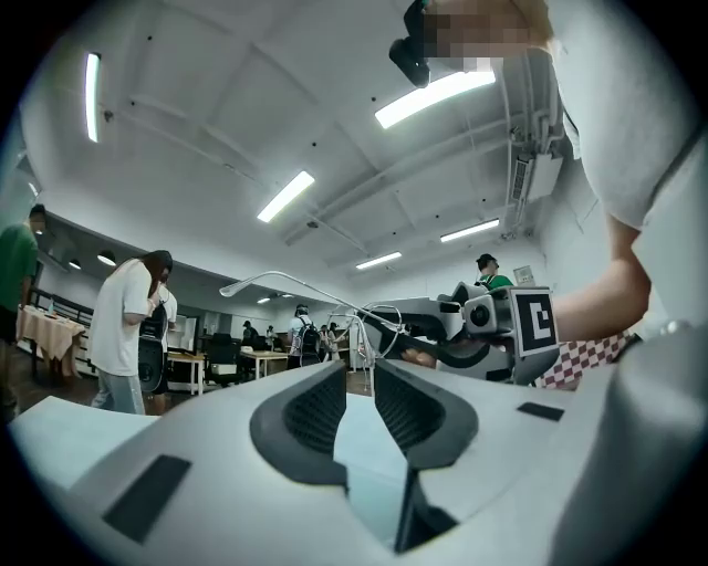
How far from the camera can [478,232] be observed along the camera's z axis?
3.776 meters

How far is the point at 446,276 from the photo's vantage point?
178.99 inches

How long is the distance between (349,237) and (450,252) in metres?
3.087

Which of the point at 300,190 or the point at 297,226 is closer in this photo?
the point at 300,190

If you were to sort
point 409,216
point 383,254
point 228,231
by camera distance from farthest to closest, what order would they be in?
point 383,254 → point 409,216 → point 228,231

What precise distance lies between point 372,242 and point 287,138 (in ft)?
10.311

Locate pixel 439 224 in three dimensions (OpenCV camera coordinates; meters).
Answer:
(2.046, -1.394, 3.812)

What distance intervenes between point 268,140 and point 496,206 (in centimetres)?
467.4

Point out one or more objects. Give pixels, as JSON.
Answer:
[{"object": "glasses", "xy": [356, 322]}]

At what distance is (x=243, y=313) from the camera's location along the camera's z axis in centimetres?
541.2

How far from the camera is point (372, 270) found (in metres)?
5.735

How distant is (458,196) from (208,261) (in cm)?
494.8

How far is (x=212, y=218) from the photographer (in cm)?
248.2

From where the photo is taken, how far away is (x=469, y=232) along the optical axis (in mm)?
3045

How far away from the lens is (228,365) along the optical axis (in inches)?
75.12

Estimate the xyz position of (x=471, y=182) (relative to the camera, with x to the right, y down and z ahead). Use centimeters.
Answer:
(219.9, -188.9, 258.3)

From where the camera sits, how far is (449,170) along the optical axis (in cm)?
242.1

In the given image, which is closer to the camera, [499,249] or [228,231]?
[228,231]
